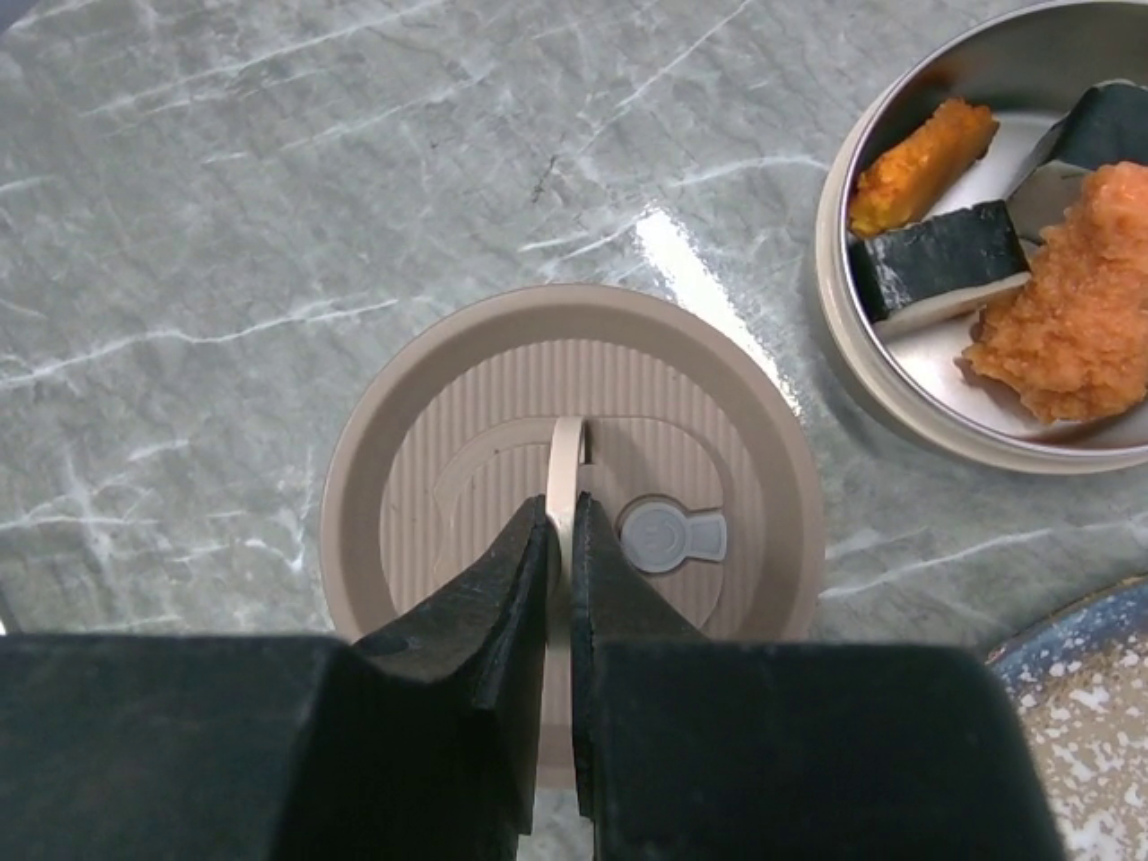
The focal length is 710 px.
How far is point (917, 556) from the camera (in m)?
0.218
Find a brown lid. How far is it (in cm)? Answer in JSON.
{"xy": [700, 461], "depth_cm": 16.4}
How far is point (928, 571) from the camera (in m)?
0.217
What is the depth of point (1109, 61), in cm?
17.7
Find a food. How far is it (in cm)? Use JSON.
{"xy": [906, 180], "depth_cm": 16.8}
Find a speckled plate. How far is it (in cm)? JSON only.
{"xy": [1073, 673], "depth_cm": 19.7}
